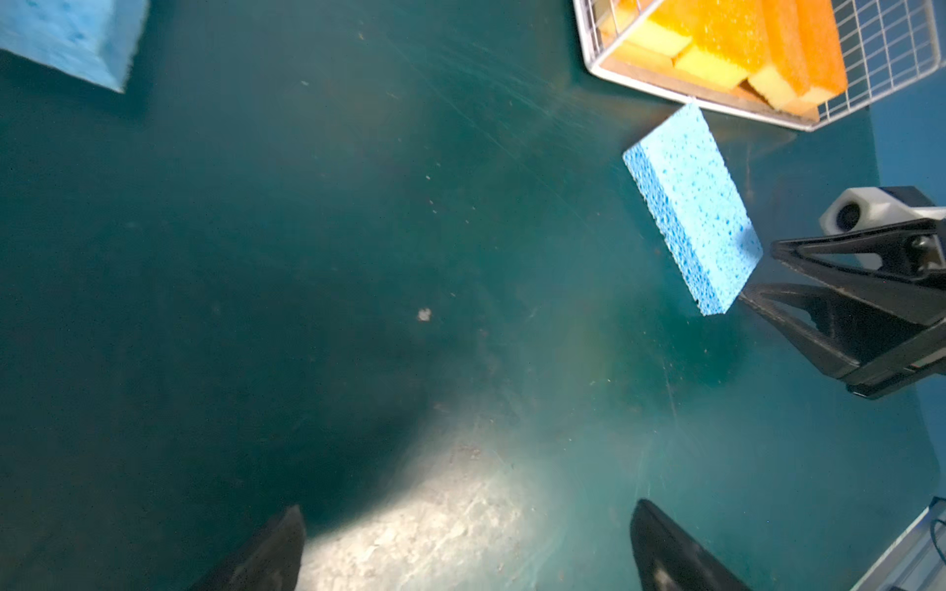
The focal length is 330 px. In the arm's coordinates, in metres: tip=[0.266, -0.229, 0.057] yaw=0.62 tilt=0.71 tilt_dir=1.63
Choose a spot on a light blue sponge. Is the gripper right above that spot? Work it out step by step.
Light blue sponge: pixel (77, 35)
Where the gripper would land: (414, 468)
Error right in the picture ≈ -0.105 m
Error up in the picture ≈ 0.127 m
Picture right, in the arm's axes = (cos(yaw), sin(yaw)) = (cos(0.62), sin(0.62)) = (0.814, 0.581)
Picture up, in the arm's axes = (-sin(yaw), cos(yaw)) = (-0.581, 0.814)
Move = error right × picture right + error up × picture up = -0.105 × (0.814, 0.581) + 0.127 × (-0.581, 0.814) = (-0.159, 0.042) m
New position = tip + move = (0.266, -0.229) + (-0.159, 0.042) = (0.107, -0.187) m
Length of the move = √((-0.159)² + 0.042²) = 0.164 m
Lined up (within 0.02 m)? 0.164 ≥ 0.02, so no
